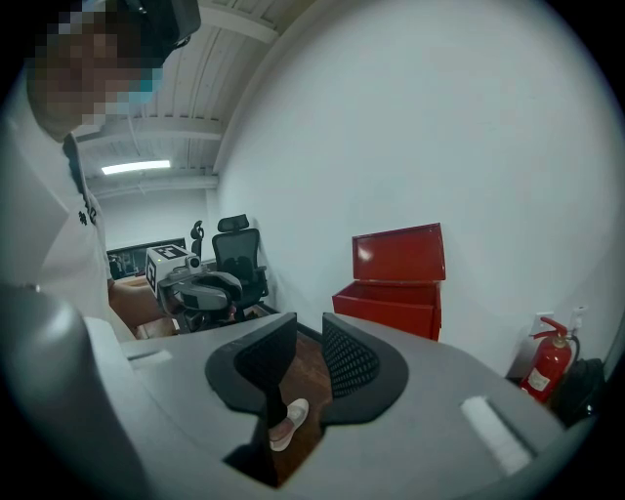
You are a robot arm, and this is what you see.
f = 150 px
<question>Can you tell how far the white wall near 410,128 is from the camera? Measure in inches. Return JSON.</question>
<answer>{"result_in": 17.8}</answer>
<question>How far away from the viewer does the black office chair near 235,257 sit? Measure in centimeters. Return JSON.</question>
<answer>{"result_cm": 158.4}</answer>
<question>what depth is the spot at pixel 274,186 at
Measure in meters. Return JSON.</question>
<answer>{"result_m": 1.236}</answer>
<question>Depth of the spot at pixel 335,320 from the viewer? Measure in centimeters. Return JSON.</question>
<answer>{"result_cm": 9.5}</answer>
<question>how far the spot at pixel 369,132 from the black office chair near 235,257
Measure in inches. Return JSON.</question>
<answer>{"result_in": 66.1}</answer>
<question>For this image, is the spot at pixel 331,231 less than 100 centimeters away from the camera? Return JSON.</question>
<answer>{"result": true}</answer>
